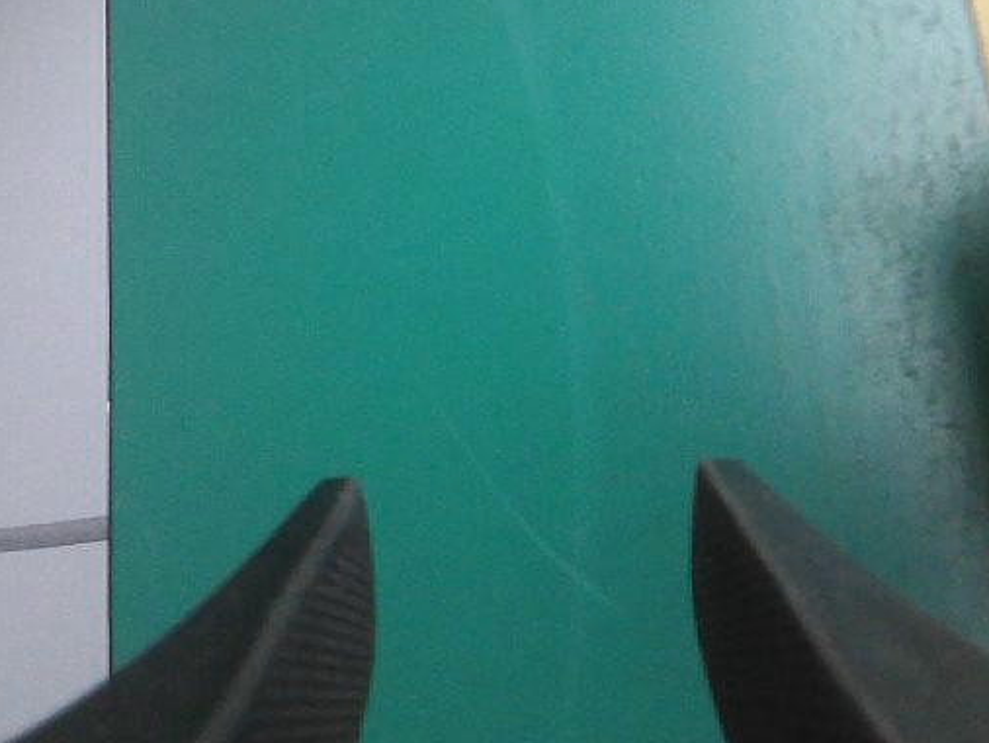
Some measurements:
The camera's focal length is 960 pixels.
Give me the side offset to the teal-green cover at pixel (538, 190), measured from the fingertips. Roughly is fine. right by 1 cm
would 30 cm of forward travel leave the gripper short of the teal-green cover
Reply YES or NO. NO
